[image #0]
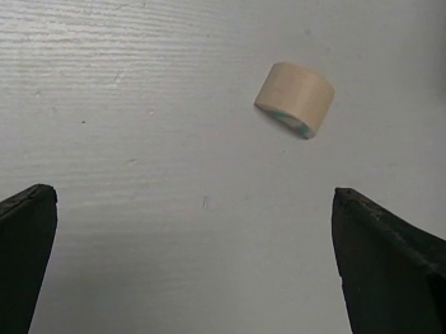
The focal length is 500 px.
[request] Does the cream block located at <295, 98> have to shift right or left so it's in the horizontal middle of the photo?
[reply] Left.
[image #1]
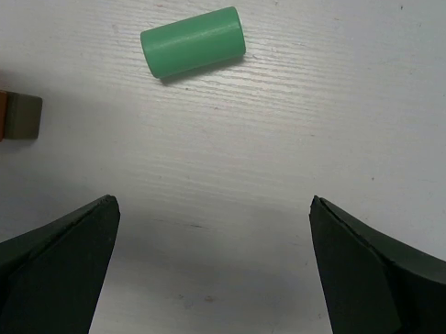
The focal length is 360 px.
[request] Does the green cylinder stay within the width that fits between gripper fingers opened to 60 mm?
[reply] Yes.
